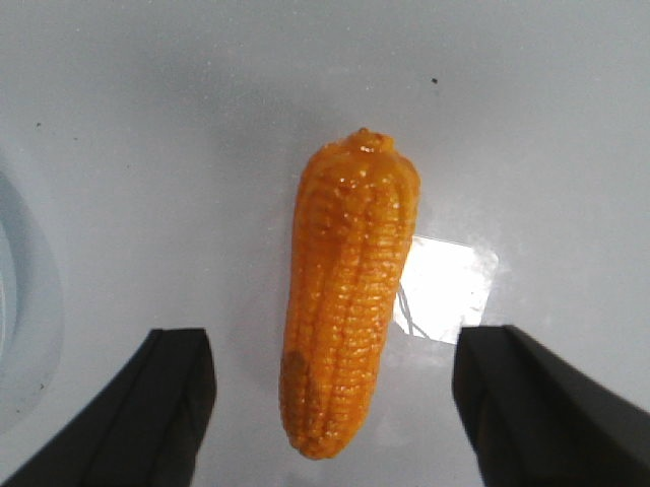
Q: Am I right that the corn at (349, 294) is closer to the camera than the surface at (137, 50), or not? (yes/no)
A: Yes
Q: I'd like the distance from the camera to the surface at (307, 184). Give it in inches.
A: 6.7 inches
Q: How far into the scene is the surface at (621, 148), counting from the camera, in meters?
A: 0.191 meters
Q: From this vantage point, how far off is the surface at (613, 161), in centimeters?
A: 19.2 centimeters
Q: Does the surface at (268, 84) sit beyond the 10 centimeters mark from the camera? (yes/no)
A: Yes
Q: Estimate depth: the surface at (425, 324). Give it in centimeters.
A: 21.7 centimeters
